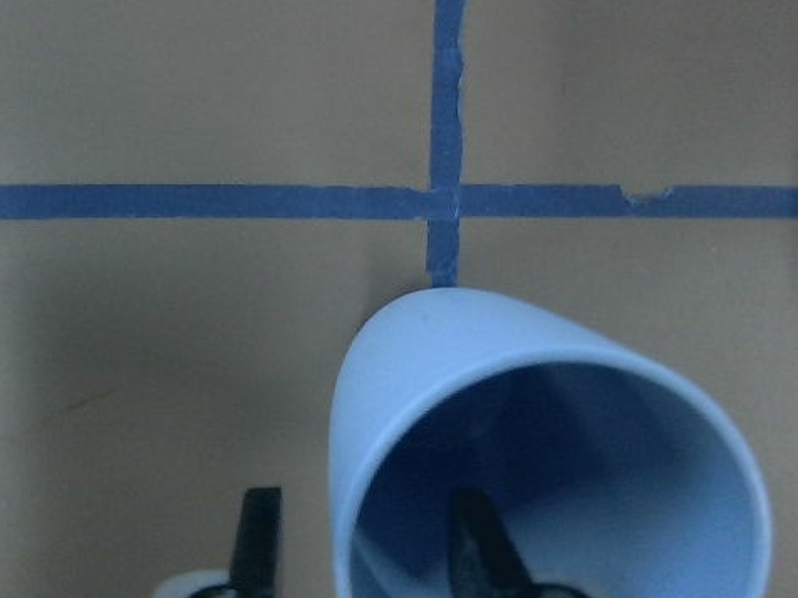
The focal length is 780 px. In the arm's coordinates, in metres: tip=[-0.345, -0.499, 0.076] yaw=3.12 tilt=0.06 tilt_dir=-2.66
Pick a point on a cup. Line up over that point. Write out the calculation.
Cup: pixel (624, 483)
Going straight down, the gripper lands at: (363, 537)
Error right in the picture ≈ 0.063 m
Error up in the picture ≈ 0.003 m
Picture right, in the arm's axes = (cos(yaw), sin(yaw)) = (cos(3.12), sin(3.12)) = (-1.000, 0.022)
Picture up, in the arm's axes = (-sin(yaw), cos(yaw)) = (-0.022, -1.000)
Move = error right × picture right + error up × picture up = 0.063 × (-1.000, 0.022) + 0.003 × (-0.022, -1.000) = (-0.063, -0.002) m
Goal = tip + move = (-0.345, -0.499) + (-0.063, -0.002) = (-0.408, -0.501) m
Length of the move = √((-0.063)² + (-0.002)²) = 0.063 m
Already lined up (within 0.02 m)? 0.063 ≥ 0.02, so no
